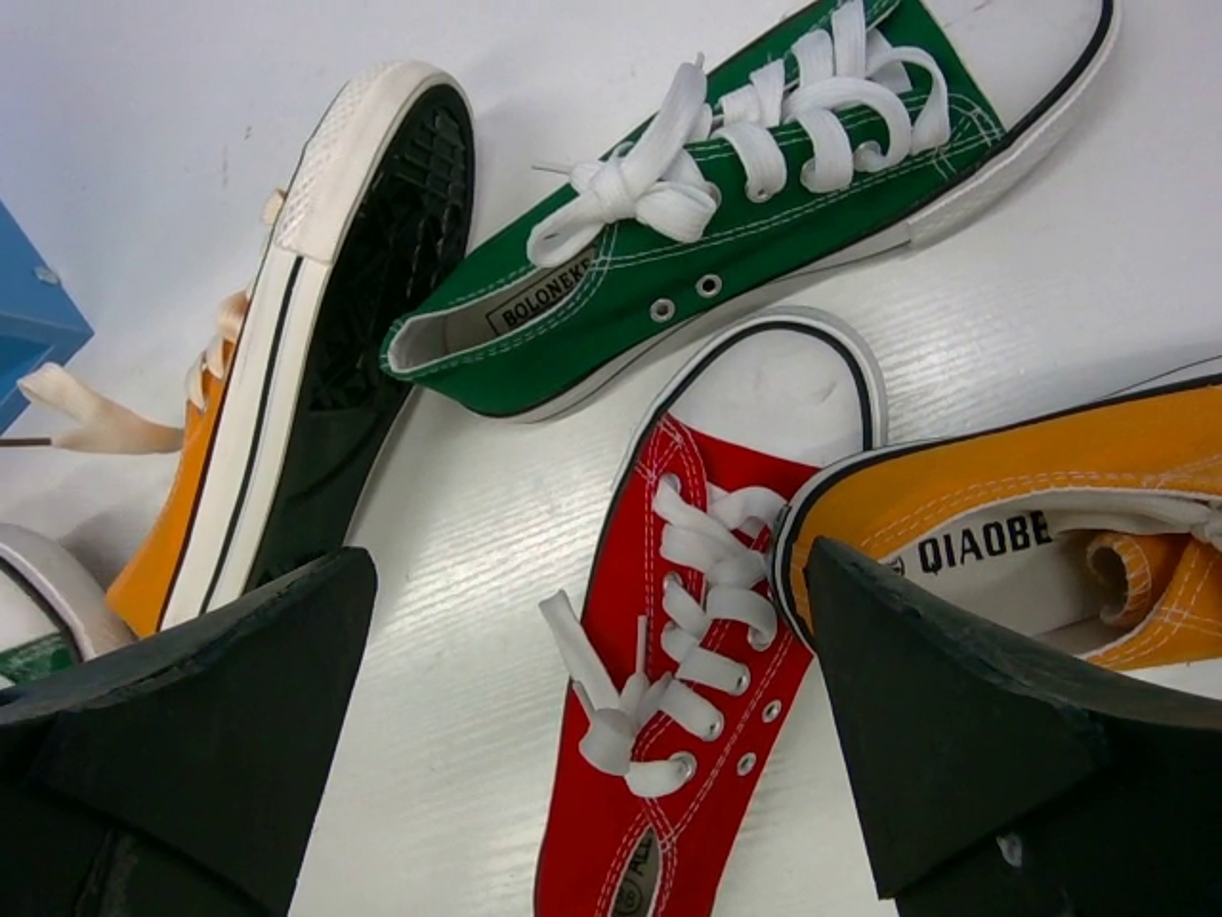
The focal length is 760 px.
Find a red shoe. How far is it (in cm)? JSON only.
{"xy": [684, 669], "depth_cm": 22.2}
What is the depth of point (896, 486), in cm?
18.8
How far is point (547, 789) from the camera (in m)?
0.299
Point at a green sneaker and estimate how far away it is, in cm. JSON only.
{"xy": [871, 123], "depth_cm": 21.6}
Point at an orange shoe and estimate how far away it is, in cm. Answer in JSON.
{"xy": [294, 405], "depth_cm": 24.1}
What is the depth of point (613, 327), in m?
0.253
